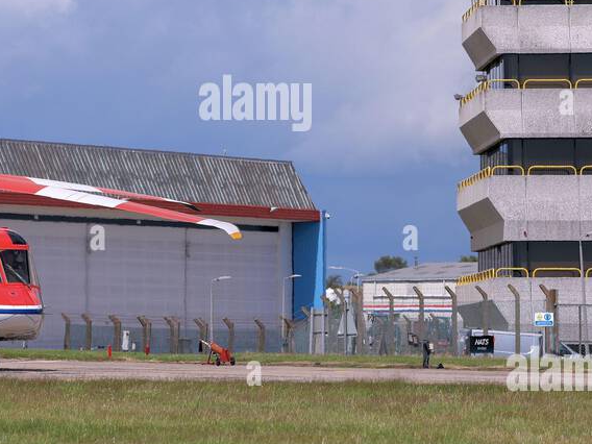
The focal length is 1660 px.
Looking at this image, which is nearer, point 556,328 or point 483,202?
point 556,328

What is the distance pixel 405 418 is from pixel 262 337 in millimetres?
46646

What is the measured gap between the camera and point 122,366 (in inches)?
1895

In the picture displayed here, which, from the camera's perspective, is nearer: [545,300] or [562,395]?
[562,395]

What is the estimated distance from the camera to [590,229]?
78.1 metres

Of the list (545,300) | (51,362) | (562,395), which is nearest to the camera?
(562,395)

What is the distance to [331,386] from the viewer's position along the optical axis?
3344 centimetres

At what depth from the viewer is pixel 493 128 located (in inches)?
3069

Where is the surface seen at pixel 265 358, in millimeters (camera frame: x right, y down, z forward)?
(-1076, 4738, 58208)

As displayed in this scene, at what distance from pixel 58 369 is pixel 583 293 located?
31732mm

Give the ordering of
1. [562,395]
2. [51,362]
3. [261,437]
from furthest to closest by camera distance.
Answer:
1. [51,362]
2. [562,395]
3. [261,437]

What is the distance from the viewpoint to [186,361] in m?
54.5

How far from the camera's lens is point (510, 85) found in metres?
78.5

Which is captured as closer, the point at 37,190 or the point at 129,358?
the point at 37,190

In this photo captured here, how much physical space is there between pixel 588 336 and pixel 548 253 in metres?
4.22

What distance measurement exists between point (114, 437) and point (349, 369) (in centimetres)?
2677

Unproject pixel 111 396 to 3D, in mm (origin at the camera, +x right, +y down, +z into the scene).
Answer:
(-3205, 3021, 28862)

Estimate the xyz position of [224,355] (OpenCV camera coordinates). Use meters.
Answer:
(-2.26, 4.23, 52.78)

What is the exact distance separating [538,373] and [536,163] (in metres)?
39.5

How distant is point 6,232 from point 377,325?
102 feet

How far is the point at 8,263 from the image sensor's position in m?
37.2

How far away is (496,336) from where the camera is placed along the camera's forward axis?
225 feet

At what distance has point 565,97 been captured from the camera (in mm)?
77468
